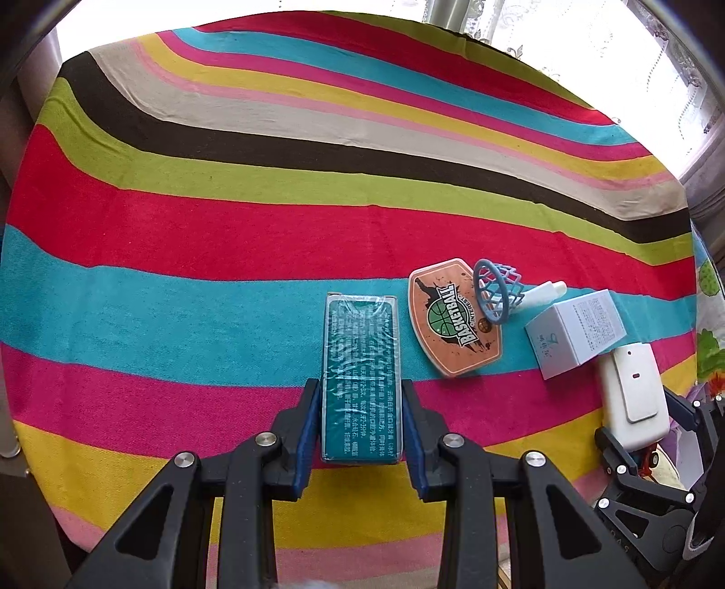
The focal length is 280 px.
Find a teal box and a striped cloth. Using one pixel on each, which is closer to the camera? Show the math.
Teal box: pixel (361, 346), depth ≈ 10.8 cm
Striped cloth: pixel (210, 178), depth ≈ 17.6 cm
Comparison: 10.8 < 17.6
Answer: teal box
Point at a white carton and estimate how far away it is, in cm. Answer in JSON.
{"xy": [575, 330], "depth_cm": 13.3}
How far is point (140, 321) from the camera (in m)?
0.123
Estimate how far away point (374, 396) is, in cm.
10.0
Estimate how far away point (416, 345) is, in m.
0.155
